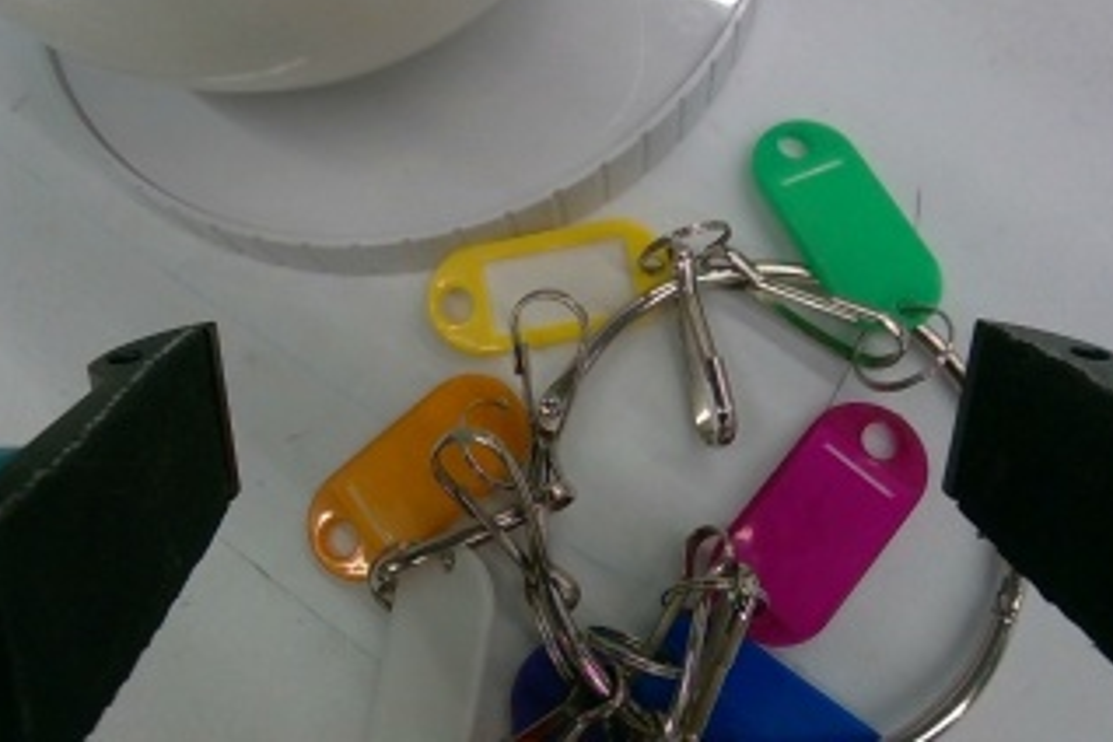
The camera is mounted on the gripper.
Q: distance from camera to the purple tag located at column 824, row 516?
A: The purple tag located at column 824, row 516 sits about 133 mm away.
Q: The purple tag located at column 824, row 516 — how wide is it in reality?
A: 22 mm
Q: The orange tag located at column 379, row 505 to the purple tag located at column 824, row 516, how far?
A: It comes to 80 mm.
